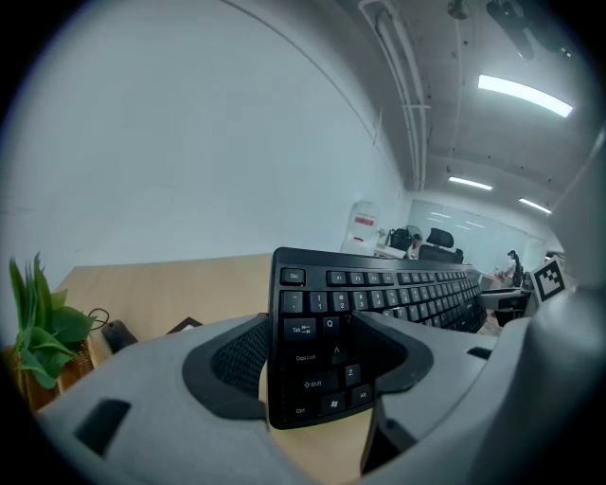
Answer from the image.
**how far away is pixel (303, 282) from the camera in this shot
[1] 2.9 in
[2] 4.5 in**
2

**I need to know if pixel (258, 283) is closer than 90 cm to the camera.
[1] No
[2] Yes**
2

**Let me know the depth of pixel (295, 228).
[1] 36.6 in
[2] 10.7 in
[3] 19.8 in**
1

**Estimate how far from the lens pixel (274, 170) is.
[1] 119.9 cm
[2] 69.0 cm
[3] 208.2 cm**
2

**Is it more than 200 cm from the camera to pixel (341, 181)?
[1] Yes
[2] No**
2

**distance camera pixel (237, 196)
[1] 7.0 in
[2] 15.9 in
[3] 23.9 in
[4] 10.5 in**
3

